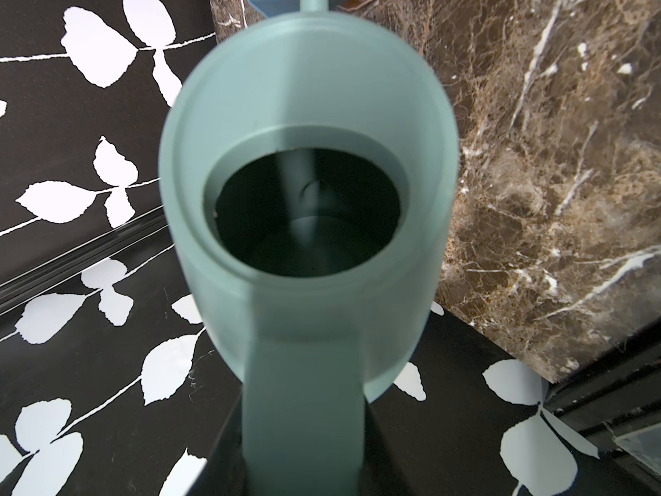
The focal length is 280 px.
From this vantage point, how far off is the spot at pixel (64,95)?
The depth is 40 centimetres.
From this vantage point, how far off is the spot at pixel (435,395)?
The depth is 42 centimetres.
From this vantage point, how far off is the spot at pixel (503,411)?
The depth is 42 centimetres.
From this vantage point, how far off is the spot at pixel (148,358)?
The depth is 42 centimetres.
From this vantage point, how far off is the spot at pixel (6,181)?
The depth is 39 centimetres.
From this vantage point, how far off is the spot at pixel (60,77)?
The depth is 38 centimetres.
